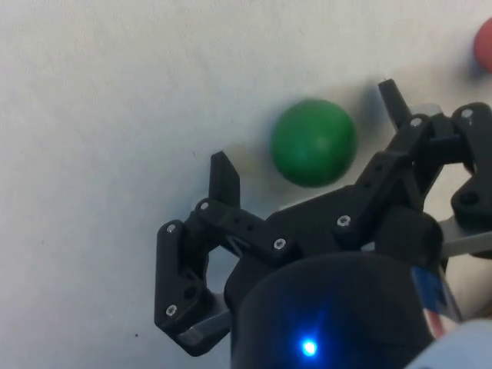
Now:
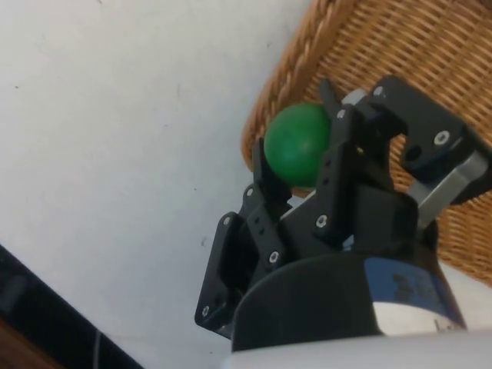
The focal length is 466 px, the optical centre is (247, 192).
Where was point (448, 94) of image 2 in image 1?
out of view
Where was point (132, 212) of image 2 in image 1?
out of view
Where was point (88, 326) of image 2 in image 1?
out of view
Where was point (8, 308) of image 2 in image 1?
out of view
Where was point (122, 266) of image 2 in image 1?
out of view
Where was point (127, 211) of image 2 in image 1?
out of view
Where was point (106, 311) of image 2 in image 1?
out of view
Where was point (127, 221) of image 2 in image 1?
out of view
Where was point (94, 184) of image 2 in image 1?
out of view
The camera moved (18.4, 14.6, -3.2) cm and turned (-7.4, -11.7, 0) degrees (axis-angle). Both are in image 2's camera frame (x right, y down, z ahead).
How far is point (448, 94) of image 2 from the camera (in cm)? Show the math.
In image 1: out of view, so can't triangulate
Estimated depth ≈ 33.1 cm
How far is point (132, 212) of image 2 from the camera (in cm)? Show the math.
In image 1: out of view, so can't triangulate
Estimated depth ≈ 47.0 cm
